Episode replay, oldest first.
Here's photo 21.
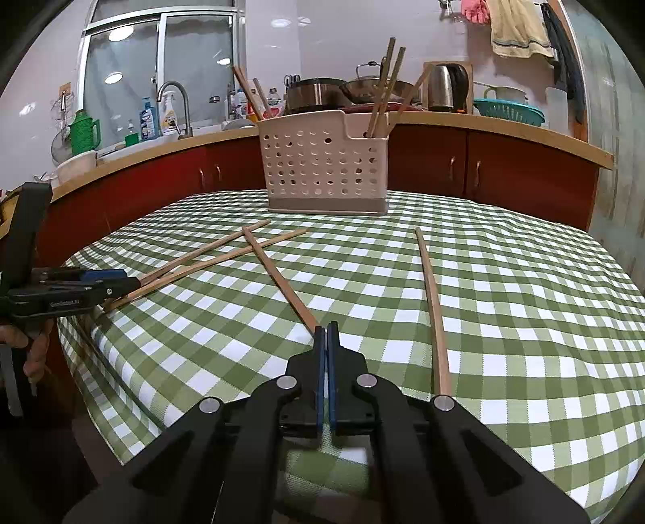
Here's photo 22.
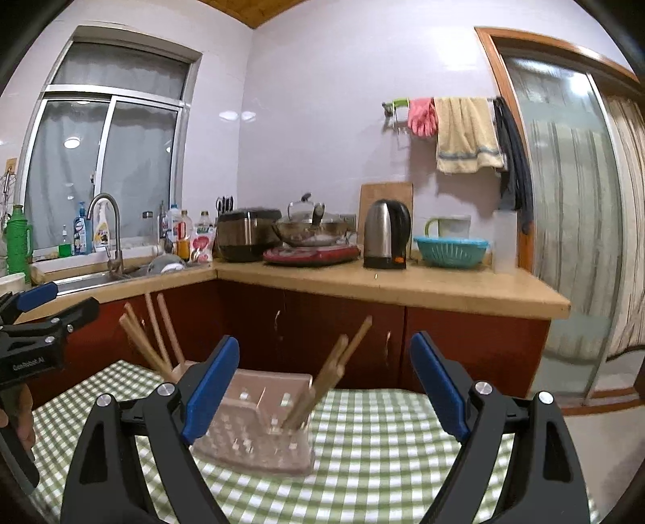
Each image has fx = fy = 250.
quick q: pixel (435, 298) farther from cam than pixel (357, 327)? No
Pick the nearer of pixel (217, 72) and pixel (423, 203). Pixel (423, 203)
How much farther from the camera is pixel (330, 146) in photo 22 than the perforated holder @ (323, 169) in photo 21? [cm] 89.8cm
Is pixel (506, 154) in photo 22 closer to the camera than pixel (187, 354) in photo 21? No
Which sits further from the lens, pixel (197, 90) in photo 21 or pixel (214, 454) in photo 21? Pixel (197, 90) in photo 21
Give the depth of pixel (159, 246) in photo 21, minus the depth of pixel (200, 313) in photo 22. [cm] -56.4cm
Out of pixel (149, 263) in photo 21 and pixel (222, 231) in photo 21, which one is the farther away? Pixel (222, 231) in photo 21
